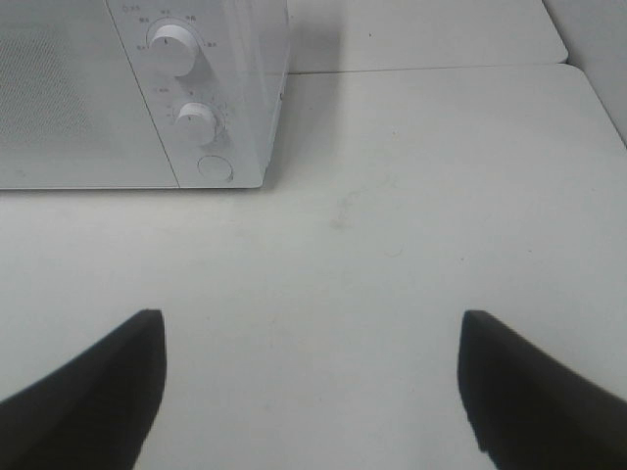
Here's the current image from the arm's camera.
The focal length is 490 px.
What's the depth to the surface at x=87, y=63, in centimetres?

43.0

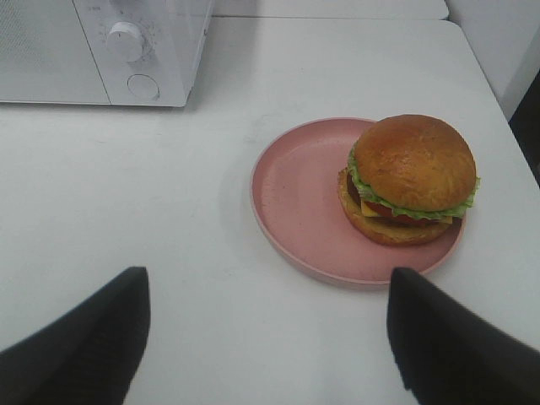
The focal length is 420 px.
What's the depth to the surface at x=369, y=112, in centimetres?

54.0

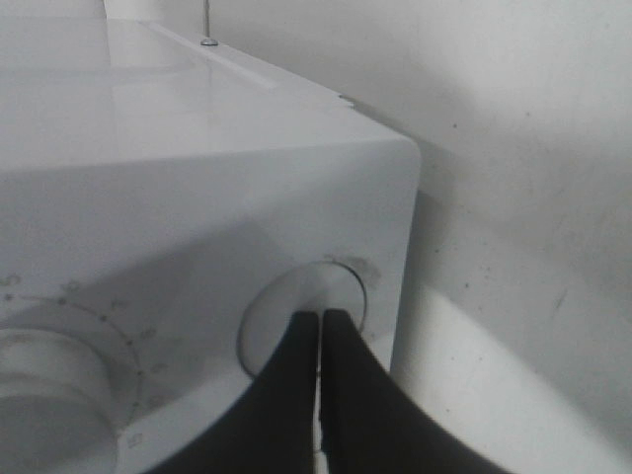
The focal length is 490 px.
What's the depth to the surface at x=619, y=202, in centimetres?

9.5

